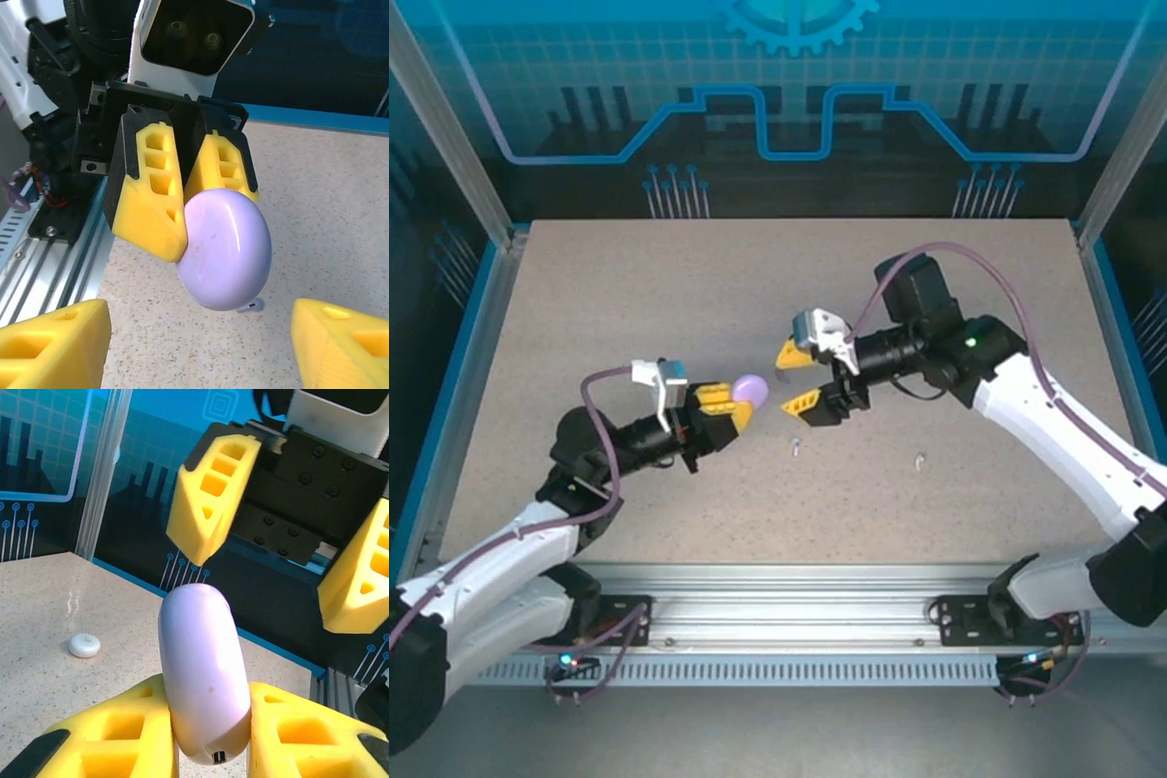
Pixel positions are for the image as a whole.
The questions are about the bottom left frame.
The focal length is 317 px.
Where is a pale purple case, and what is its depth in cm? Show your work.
Location: (202, 673)
Edges: (188, 584), (220, 763)
Apparent span = sqrt((220 - 188)^2 + (763 - 584)^2) = 182 px
True span ≈ 4.2 cm
Distance = focal length * true span / apparent span = 317 * 4.2 / 182 = 7.3 cm
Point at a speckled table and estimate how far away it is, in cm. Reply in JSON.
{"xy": [14, 632], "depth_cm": 49.3}
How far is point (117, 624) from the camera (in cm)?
61.8
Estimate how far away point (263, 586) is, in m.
0.77
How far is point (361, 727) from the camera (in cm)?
6.7
